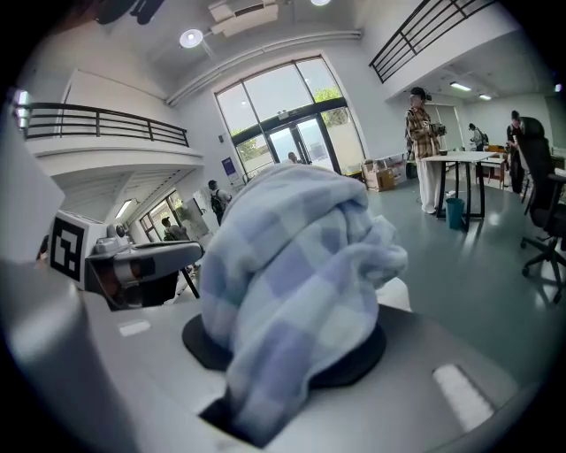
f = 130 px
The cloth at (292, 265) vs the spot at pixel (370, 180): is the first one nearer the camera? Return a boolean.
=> True
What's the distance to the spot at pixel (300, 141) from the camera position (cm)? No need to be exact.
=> 319 cm
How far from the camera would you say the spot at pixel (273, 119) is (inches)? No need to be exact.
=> 117 in
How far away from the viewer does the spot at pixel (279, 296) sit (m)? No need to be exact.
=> 0.09 m
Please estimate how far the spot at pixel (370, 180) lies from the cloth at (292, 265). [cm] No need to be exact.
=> 356 cm
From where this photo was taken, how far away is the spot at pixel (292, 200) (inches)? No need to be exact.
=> 3 in
